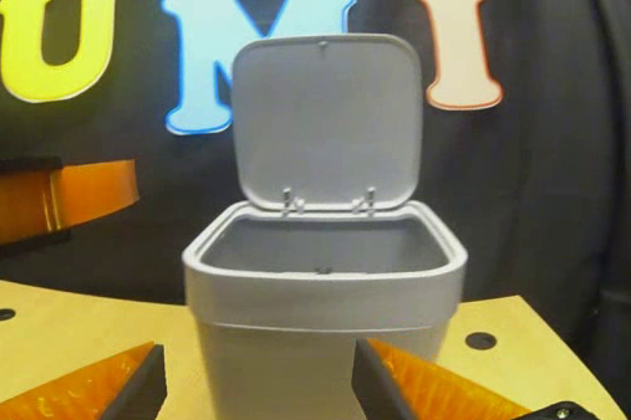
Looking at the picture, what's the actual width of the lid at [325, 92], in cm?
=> About 20.3 centimeters.
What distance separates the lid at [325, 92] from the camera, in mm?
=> That's 399 millimeters.
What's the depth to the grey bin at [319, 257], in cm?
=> Roughly 44.3 centimeters from the viewpoint.
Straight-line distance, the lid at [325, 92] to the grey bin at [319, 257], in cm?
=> Around 20.9 centimeters, point to point.
